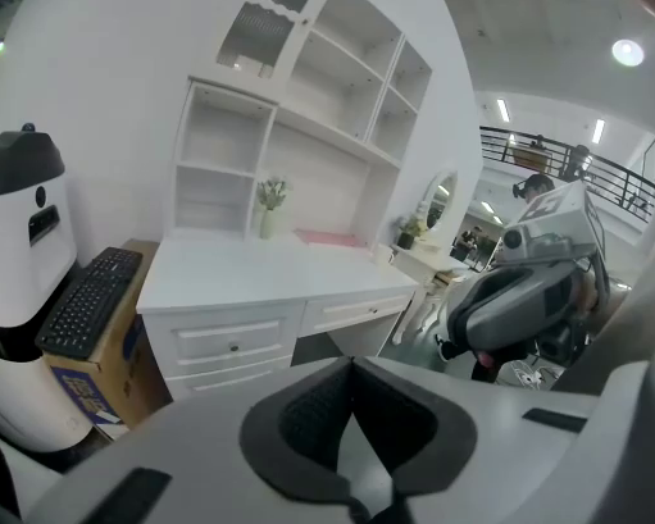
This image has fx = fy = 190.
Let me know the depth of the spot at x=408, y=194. about 1307 mm
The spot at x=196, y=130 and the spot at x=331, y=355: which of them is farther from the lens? the spot at x=331, y=355
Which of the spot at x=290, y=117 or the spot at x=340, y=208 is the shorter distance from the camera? the spot at x=290, y=117
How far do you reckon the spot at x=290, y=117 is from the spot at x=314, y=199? about 429 mm
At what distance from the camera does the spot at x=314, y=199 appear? about 989 mm
